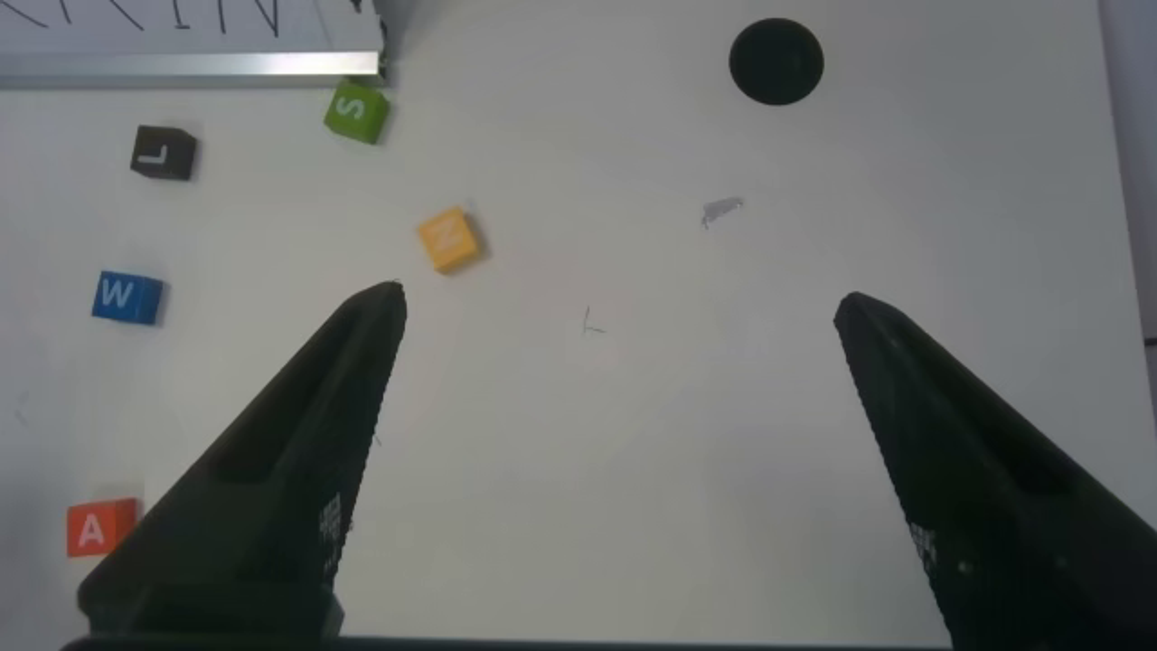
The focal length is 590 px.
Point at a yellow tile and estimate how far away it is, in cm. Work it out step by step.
Position in the image: (449, 239)
Endpoints: (438, 213), (464, 265)
Size in the image = sqrt((464 - 438)^2 + (265 - 213)^2) = 58 px
Actual size: about 3.4 cm
Distance = focal length * actual size / size in the image = 590 * 3.4 / 58 = 34.6 cm
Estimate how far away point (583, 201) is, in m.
0.364
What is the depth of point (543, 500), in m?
0.344
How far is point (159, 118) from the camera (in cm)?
38.4
